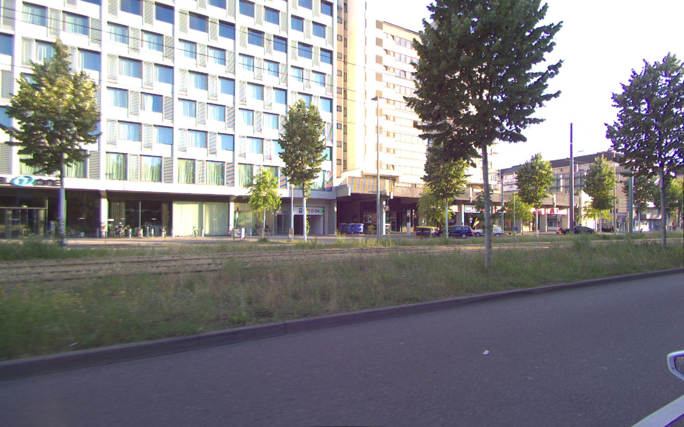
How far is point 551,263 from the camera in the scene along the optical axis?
8962 millimetres

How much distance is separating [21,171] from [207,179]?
14.3m

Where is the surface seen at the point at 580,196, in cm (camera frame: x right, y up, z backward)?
(4594, 373, -6843)

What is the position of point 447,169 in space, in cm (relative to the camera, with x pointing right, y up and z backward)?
(648, 280, -2200)

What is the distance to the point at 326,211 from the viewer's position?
43944 mm

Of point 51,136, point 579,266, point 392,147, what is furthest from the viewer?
point 392,147

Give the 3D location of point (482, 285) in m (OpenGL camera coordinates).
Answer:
(2.69, -1.29, -6.82)

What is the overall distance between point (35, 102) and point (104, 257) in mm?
6120

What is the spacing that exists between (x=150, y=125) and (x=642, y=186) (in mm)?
51301

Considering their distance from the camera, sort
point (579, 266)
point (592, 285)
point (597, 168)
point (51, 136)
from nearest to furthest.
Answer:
point (592, 285) → point (579, 266) → point (51, 136) → point (597, 168)

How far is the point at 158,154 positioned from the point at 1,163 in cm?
1110

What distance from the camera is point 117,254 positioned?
38.3 ft

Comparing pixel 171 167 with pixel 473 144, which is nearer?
pixel 473 144

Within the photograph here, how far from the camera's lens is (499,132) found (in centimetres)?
827

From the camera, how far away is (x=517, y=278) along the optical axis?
283 inches

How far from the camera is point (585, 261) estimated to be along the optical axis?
9.12 meters

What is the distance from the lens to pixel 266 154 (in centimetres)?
3829

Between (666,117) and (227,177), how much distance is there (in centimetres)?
3340

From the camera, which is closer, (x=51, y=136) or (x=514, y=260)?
(x=514, y=260)

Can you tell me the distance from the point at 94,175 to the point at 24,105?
21177 mm

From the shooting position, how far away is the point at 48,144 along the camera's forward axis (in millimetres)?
13552

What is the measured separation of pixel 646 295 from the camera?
674 centimetres

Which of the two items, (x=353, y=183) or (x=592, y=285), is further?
(x=353, y=183)
